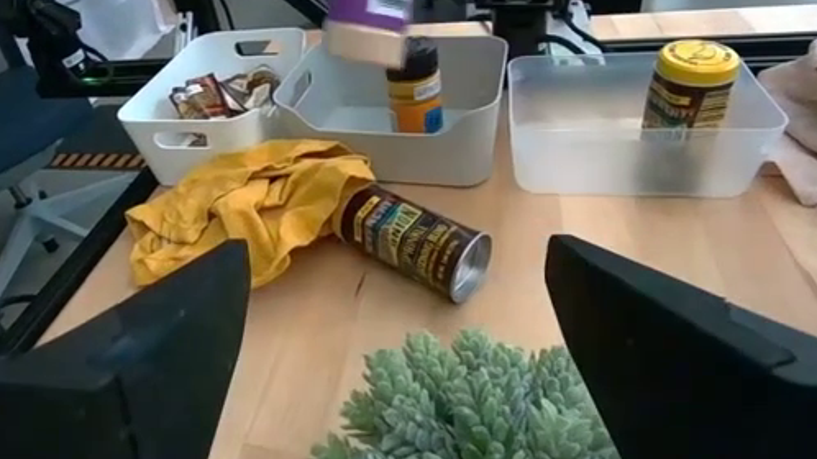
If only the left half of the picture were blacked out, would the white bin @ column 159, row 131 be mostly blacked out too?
Yes.
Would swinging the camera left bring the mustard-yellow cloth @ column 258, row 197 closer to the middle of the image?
Yes.
